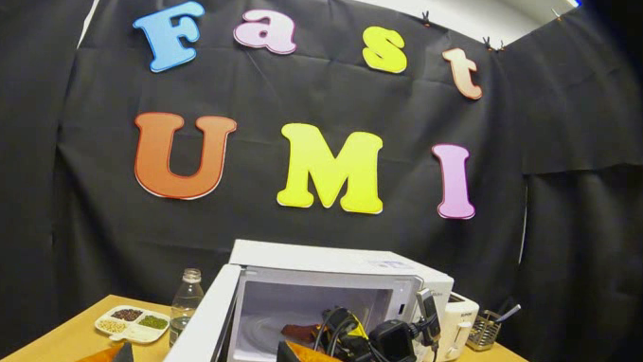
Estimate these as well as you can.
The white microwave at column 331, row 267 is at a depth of 19 inches.
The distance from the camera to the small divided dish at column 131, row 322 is 19 inches.
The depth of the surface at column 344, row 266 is 20 inches.
